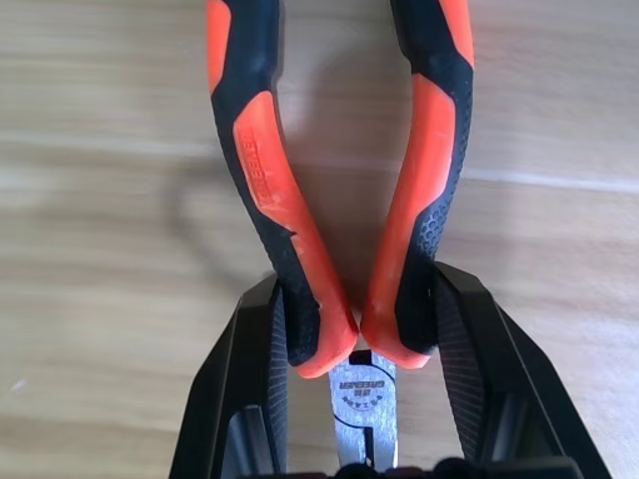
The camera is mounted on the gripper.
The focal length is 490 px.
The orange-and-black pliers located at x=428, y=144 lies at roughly 11 centimetres from the camera.
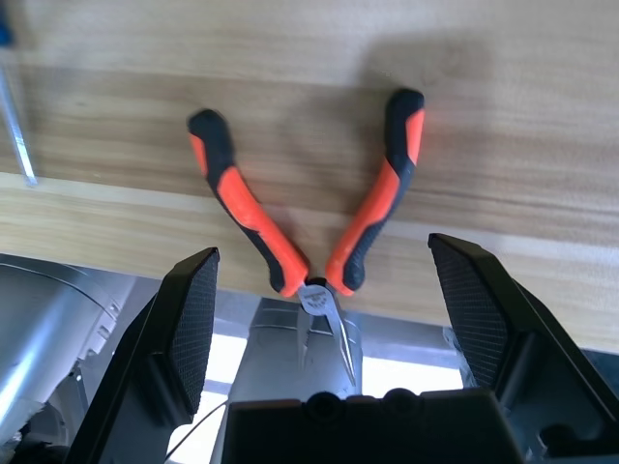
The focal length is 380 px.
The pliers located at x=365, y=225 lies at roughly 18 centimetres from the camera.
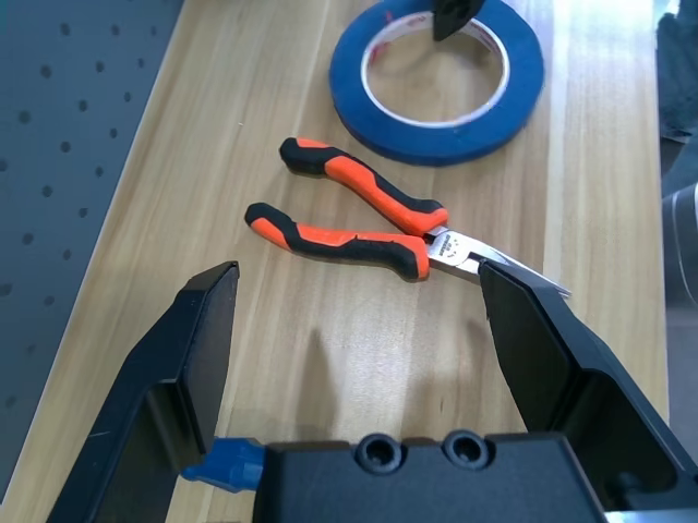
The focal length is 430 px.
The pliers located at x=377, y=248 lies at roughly 21 centimetres from the camera.
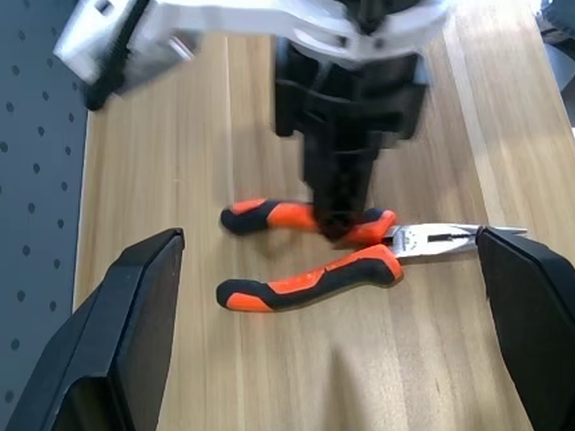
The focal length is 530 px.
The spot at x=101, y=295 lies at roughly 9 centimetres from the camera.
